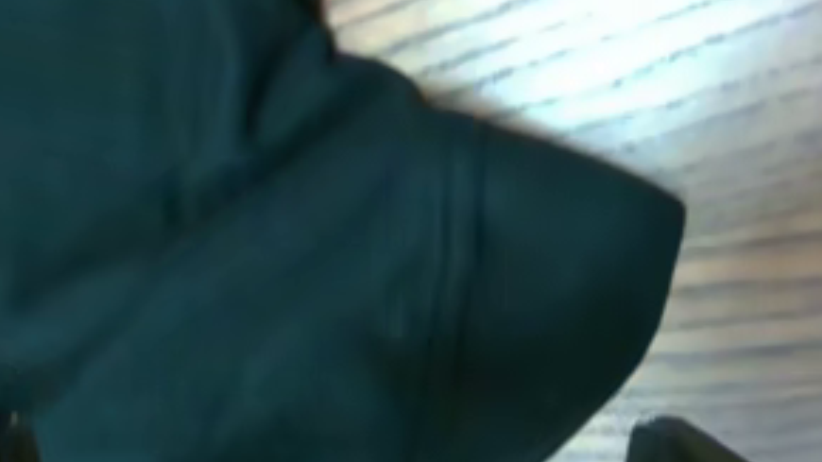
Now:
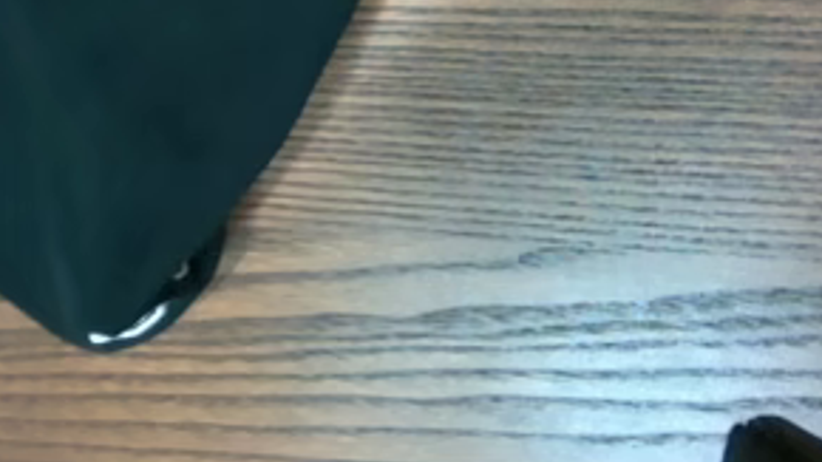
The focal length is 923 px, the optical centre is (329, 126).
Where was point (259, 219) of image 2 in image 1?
out of view
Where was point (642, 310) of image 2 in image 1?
out of view
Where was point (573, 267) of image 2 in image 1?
out of view
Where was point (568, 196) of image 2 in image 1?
out of view
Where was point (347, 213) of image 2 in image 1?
out of view
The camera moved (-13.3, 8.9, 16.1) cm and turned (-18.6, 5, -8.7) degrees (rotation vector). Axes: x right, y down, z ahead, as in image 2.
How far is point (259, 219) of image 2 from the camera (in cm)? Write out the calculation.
Same point in image 1: out of view, so can't triangulate
Depth ≈ 22.3 cm
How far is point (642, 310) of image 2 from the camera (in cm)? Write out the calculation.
Same point in image 1: out of view, so can't triangulate
Depth ≈ 19.7 cm
